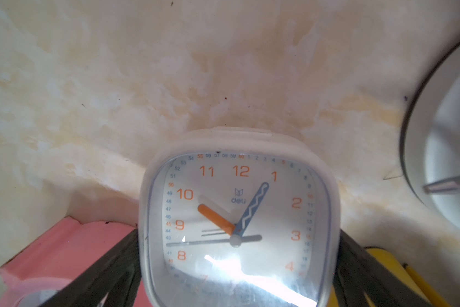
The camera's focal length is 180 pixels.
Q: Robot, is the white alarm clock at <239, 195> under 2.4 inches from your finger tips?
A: Yes.
